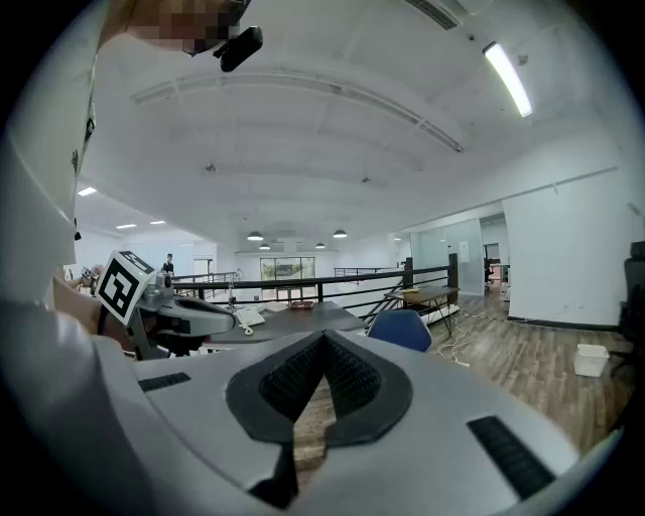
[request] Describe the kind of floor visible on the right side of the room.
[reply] The floor looks like wood planks in a brownish-grey tone.
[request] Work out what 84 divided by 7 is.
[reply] It is 12.
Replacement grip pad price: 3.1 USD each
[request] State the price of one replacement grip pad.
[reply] One replacement grip pad costs 3.1 USD.
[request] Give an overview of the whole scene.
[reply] This is a wide fisheye view of a bright indoor space with white walls and a high white ceiling. A light grey gripper with dark, textured jaws fills the foreground, and beyond it are a table, a blue chair and a dark railing. A cube with a black-and-white square marker is on the left, and a white bin stands on the floor to the right.
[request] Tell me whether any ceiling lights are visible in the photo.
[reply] Yes, there are several lights on the ceiling.
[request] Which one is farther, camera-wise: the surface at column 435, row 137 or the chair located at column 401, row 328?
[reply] The surface at column 435, row 137.
